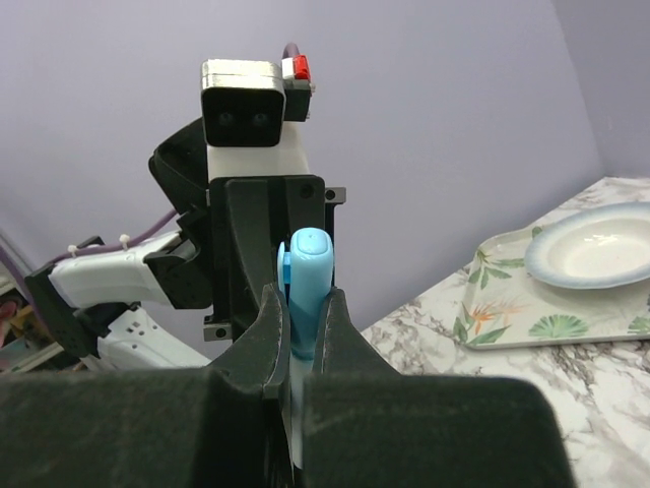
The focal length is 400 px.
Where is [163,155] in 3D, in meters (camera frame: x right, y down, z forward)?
(-0.118, -0.065, 0.284)

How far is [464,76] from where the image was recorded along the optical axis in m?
0.731

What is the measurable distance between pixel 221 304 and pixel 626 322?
19.67 inches

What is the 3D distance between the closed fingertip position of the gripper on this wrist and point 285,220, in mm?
70

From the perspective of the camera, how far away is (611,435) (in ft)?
1.280

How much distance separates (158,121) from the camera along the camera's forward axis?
0.638 m

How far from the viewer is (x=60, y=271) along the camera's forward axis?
0.432m

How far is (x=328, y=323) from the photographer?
105mm

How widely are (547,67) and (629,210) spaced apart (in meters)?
0.332

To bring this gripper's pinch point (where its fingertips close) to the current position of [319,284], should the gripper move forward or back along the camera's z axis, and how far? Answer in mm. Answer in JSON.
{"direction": "back", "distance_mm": 22}

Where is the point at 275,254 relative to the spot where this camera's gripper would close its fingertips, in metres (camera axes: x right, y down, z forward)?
(-0.020, -0.015, 0.051)

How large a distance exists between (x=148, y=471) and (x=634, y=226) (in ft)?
2.378

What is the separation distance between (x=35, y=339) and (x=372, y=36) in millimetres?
2221

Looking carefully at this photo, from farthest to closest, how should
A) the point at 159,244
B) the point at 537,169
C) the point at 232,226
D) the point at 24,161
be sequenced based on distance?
the point at 537,169 > the point at 24,161 > the point at 159,244 > the point at 232,226

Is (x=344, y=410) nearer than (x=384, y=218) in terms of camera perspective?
Yes

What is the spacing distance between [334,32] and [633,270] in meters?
0.566

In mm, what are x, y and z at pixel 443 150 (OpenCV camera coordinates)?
(219, -181, 756)

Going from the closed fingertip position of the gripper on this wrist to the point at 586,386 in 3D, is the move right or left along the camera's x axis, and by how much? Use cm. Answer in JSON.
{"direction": "right", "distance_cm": 29.8}

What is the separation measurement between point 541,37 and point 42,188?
916 millimetres

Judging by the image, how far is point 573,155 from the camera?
0.817 meters

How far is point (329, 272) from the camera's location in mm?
128

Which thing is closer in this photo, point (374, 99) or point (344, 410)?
point (344, 410)

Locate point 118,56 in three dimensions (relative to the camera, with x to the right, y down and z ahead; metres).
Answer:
(-0.320, -0.290, 0.603)

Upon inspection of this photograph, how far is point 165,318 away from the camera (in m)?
0.727

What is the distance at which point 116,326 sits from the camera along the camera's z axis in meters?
0.481

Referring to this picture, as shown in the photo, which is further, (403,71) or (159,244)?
(403,71)

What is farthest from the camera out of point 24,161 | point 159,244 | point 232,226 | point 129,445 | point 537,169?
point 537,169
